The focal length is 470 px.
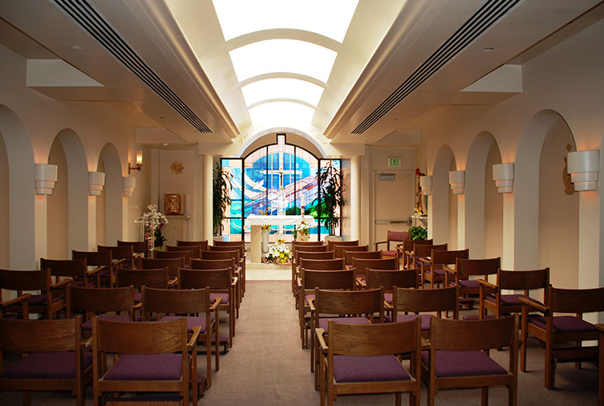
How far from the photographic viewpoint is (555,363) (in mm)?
3671

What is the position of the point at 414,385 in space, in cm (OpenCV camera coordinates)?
(64, 105, 268)

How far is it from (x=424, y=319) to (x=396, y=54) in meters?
2.46

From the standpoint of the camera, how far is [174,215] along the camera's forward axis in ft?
38.0

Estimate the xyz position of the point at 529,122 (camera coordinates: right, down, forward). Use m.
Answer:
(2.74, -0.97, 5.62)

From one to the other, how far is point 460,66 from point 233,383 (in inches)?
142

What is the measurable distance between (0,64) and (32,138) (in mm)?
974

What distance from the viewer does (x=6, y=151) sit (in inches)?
222

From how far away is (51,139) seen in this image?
20.2 feet

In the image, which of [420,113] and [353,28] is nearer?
[353,28]

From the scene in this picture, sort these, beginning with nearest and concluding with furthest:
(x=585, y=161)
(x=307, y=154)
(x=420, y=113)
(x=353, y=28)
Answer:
(x=585, y=161) < (x=353, y=28) < (x=420, y=113) < (x=307, y=154)

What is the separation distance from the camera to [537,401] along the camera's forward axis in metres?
3.44

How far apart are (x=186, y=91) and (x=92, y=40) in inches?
84.8

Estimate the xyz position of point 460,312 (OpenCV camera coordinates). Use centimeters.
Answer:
(215, 149, 635)

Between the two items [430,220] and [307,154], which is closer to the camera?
[430,220]

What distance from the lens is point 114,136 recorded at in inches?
342

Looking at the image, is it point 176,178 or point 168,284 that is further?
point 176,178

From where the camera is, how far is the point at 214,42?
221 inches

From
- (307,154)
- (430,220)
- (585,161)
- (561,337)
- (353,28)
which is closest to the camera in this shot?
(561,337)

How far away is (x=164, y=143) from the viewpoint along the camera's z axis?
1050cm

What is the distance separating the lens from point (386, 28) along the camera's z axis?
16.0ft

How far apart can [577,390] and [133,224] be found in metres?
8.98

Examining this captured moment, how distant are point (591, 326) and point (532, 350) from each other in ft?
3.07
